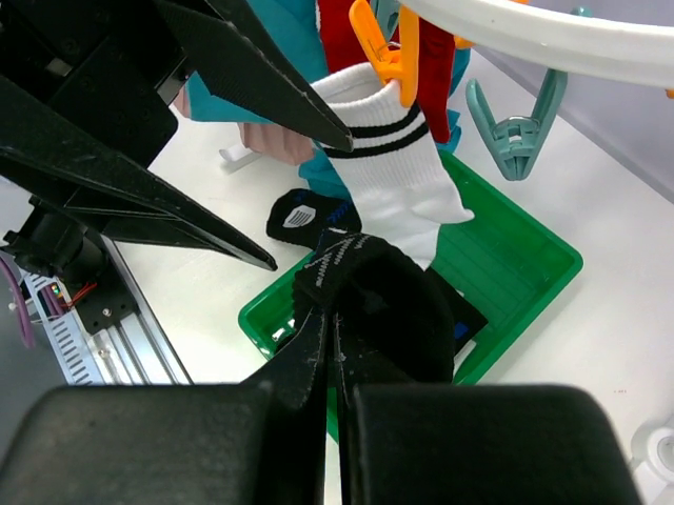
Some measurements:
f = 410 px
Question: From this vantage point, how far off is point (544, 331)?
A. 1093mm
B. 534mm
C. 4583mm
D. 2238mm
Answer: B

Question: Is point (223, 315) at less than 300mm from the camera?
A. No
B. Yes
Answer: A

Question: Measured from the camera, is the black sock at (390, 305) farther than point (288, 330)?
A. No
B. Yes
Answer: A

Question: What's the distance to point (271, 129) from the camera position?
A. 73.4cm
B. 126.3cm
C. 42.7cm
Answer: C

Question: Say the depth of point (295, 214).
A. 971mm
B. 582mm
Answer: B

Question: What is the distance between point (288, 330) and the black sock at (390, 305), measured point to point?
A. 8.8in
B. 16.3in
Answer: B

